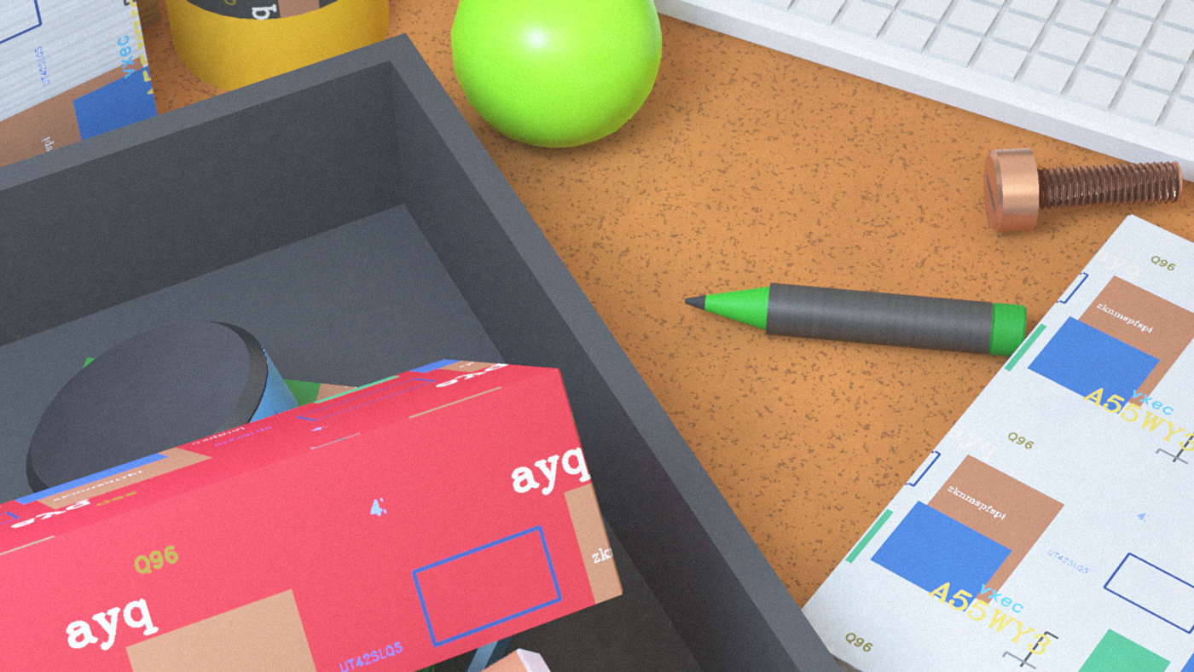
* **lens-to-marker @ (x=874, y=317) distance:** 895 mm
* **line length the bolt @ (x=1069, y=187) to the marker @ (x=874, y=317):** 98 mm
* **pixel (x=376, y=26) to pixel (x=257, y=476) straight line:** 383 mm
